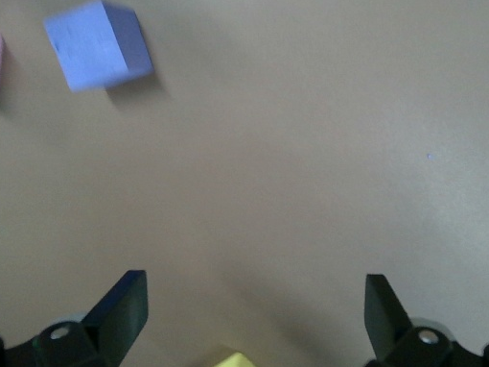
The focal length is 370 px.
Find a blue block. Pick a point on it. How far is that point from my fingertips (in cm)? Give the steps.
Where the fingertips would meet: pixel (256, 292), depth ≈ 16.4 cm
Blue block: pixel (98, 43), depth ≈ 32.3 cm
Ahead = object depth − fingertip depth = 32.3 − 16.4 = 15.9 cm
Right of the fingertips ≈ -14.9 cm
Down from the fingertips ≈ -15.7 cm
Straight-line distance = √(ahead² + right² + down²) = √(15.9² + (-14.9)² + (-15.7)²) = 26.9 cm
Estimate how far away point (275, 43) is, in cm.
37.1
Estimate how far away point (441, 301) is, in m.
0.431
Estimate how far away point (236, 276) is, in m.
0.438
